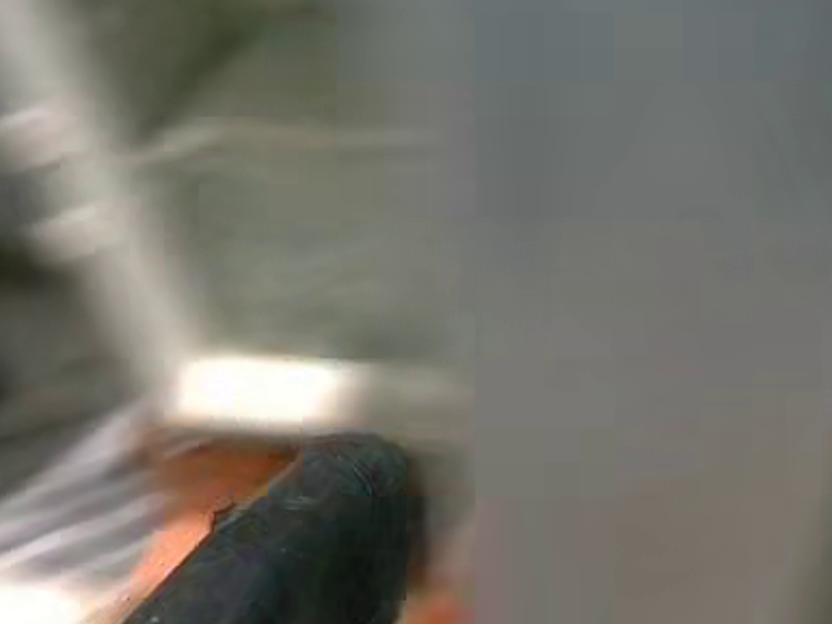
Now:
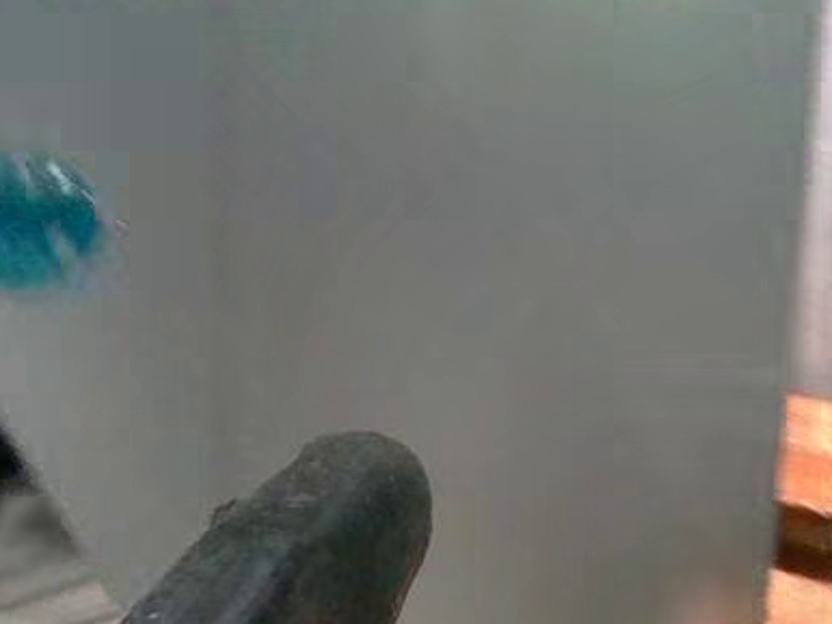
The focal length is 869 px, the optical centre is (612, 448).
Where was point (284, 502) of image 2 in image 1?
on the gripper
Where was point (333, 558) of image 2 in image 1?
on the gripper
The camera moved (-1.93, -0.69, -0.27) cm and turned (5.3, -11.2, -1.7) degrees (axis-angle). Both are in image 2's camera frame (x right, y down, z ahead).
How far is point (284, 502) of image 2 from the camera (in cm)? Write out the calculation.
Same point in image 1: it moves with the camera, so can't triangulate
Depth by eye ≈ 7.8 cm
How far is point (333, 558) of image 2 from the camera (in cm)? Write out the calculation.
Same point in image 1: it moves with the camera, so can't triangulate
Depth by eye ≈ 7.6 cm
